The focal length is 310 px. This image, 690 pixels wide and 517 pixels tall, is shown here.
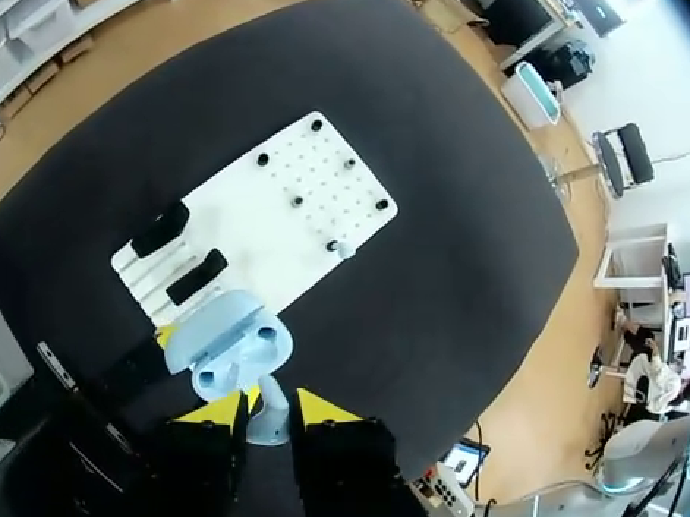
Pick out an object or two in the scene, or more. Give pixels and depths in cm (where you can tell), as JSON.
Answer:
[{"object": "open case", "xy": [221, 346], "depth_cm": 11.9}, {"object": "small pale blue earbud", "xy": [270, 418]}]

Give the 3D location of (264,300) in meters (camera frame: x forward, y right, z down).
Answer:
(0.309, -0.082, 0.044)

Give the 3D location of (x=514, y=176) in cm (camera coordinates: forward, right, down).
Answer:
(46.7, 30.1, -14.3)

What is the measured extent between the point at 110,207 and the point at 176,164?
0.090 m

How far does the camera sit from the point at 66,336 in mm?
232

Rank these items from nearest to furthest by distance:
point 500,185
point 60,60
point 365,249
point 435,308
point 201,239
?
point 201,239 → point 365,249 → point 435,308 → point 500,185 → point 60,60

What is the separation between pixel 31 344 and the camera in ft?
0.691

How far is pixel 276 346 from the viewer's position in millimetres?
129

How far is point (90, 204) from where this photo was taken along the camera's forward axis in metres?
0.257

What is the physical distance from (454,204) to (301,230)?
0.728 ft

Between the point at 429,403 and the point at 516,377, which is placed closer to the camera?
the point at 429,403

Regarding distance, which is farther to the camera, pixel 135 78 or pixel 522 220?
pixel 135 78

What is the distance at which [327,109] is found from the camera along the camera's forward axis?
0.361 metres

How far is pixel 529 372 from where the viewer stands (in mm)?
1381

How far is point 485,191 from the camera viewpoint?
435 mm

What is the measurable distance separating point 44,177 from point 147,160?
14.8 cm

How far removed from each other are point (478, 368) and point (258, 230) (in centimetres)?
35.4

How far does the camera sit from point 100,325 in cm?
25.0
